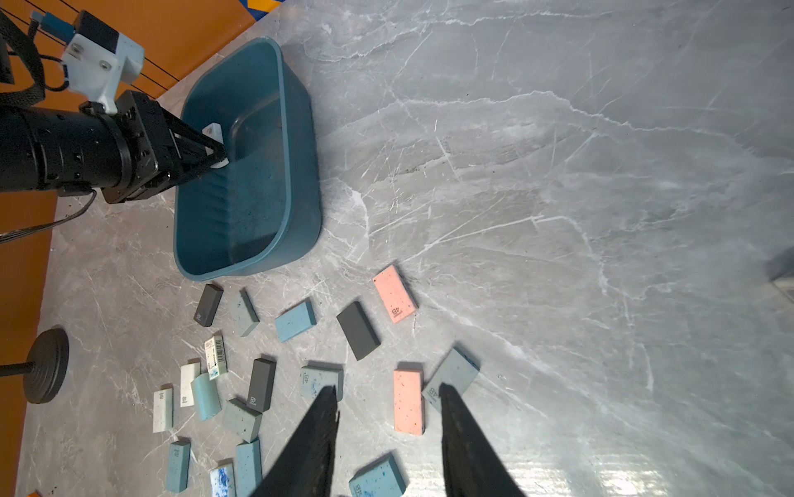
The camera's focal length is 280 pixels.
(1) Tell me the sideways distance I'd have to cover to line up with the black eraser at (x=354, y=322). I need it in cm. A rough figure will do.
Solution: The left/right gap between the gripper fingers and the black eraser at (x=354, y=322) measures 3 cm left.
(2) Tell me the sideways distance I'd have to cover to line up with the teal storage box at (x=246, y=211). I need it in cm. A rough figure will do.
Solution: The left/right gap between the gripper fingers and the teal storage box at (x=246, y=211) measures 19 cm left.
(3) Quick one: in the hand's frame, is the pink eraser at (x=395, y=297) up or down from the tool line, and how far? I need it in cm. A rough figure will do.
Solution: For the arm to point straight at the pink eraser at (x=395, y=297), its up/down shift in the end effector's frame is 7 cm down.
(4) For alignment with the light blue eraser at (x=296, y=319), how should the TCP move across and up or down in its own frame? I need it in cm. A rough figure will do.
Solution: The in-plane displacement from the gripper axis to the light blue eraser at (x=296, y=319) amounts to 10 cm left and 11 cm down.
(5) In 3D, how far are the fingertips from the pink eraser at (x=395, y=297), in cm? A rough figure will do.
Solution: Distance from the claw tips to the pink eraser at (x=395, y=297) is estimated at 16 cm.
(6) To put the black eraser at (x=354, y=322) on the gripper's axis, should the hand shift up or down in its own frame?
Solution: In the gripper frame, pointing straight at the black eraser at (x=354, y=322) requires the gripper to move down.
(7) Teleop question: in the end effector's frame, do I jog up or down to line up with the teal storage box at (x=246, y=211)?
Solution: For pointing at the teal storage box at (x=246, y=211), the required vertical shift in the gripper's own frame is down.
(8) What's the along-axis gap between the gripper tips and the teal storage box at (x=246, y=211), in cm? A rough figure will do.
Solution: Along the tool axis, the teal storage box at (x=246, y=211) sits beyond the tool tip by 27 cm.
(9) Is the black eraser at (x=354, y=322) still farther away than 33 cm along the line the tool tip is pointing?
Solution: no
